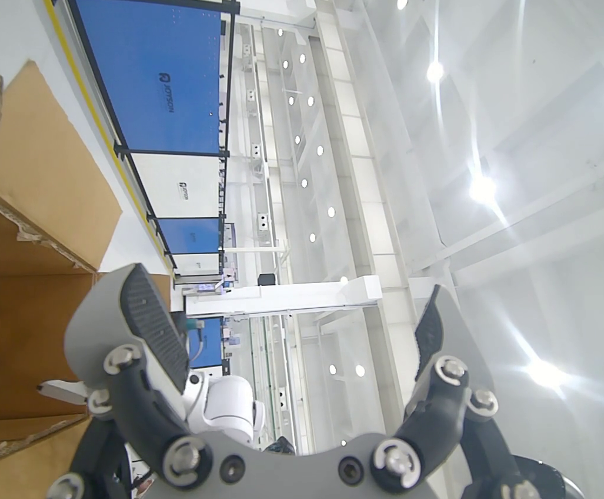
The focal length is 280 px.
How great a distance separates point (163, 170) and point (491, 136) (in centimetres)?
440.3

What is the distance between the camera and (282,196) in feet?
27.112

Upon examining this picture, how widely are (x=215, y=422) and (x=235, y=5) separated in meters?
2.409

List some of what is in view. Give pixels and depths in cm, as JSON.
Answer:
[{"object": "white ceiling", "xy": [494, 79], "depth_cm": 405.7}]

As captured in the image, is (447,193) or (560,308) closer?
(560,308)

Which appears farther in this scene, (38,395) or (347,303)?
(347,303)

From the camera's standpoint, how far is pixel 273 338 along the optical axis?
7.577 metres

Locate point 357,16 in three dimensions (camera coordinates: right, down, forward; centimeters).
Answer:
(124.3, -531.0, 659.8)

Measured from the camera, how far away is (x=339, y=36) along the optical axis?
699.1 cm

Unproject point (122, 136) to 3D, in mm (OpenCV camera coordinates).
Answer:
(-1657, -1049, 2555)

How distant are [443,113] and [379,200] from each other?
1831 mm

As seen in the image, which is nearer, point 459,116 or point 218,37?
point 218,37

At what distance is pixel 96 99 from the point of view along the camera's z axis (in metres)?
2.199

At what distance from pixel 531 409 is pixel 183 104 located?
542.0 cm

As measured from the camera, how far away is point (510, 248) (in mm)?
3932

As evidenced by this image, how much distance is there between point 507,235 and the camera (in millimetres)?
3974

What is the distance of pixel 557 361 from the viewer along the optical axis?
3329 mm

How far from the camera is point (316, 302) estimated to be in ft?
19.771
